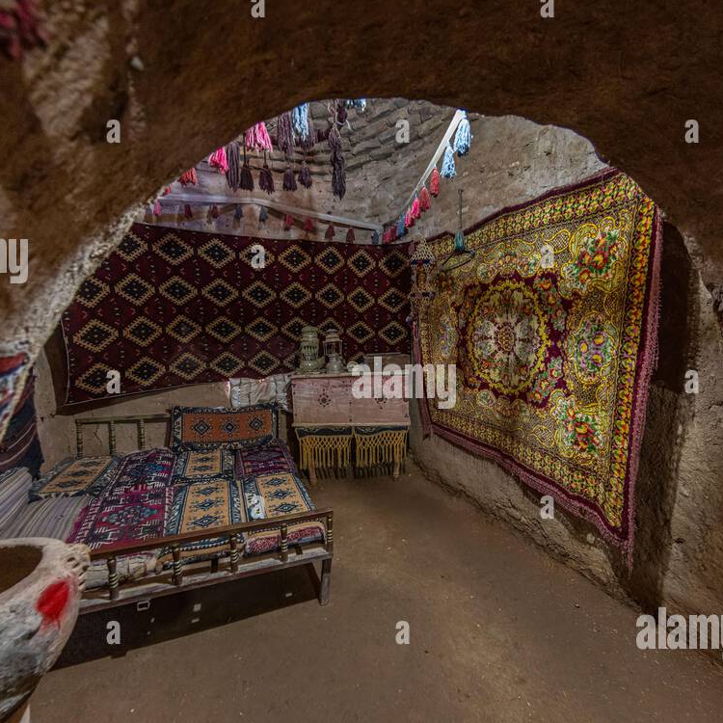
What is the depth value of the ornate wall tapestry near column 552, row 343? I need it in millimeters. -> 2291
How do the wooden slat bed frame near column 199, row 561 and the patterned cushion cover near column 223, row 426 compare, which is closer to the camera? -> wooden slat bed frame
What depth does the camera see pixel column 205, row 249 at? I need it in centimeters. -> 311.6
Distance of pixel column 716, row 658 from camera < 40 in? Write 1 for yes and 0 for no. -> 0
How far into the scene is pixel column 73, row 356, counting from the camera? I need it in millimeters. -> 2927
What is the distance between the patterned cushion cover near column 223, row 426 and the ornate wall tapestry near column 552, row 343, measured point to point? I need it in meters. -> 2.218
